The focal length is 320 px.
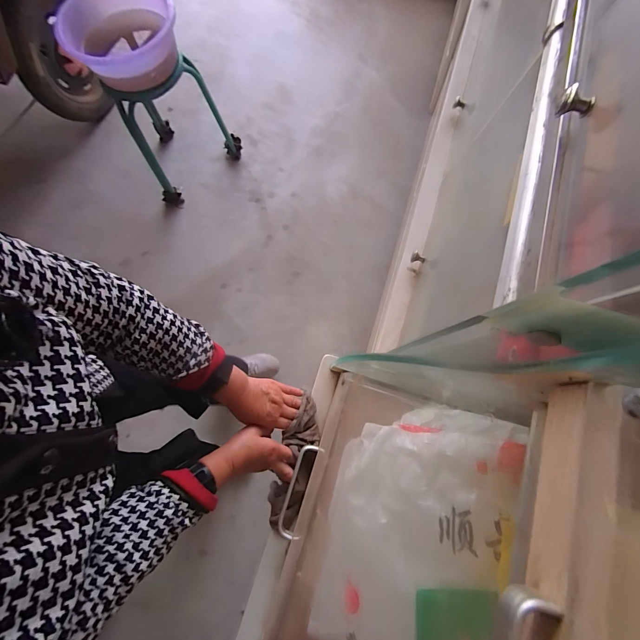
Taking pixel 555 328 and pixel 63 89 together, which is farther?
pixel 63 89

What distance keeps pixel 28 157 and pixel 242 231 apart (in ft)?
3.084

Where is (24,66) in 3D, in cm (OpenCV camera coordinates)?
(-104.8, -89.8, 114.8)

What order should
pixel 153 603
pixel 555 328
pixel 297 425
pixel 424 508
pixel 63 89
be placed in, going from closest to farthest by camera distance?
pixel 555 328 → pixel 424 508 → pixel 297 425 → pixel 153 603 → pixel 63 89

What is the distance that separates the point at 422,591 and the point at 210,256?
49.90 inches

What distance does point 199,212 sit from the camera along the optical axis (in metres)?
1.376

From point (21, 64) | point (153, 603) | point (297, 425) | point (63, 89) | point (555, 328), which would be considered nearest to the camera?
point (555, 328)

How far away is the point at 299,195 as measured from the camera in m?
1.395

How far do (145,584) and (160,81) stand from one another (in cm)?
159.4

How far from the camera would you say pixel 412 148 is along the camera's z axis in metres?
1.385

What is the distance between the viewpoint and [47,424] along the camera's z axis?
0.223 m

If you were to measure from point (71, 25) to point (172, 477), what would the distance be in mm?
1523

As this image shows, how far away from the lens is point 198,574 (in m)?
1.056

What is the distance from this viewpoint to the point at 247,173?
1.433 meters

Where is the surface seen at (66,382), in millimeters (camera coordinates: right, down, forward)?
(-190, 47, 243)

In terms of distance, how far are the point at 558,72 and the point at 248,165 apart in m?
1.284

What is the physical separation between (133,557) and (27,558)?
17.7 centimetres

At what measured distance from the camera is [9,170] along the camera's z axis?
1315 millimetres

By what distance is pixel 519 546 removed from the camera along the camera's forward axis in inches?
10.68

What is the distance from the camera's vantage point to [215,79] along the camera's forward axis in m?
1.485

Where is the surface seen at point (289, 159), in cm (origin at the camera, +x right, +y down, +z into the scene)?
(-13.5, -71.6, 144.0)

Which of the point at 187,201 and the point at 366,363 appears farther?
the point at 187,201
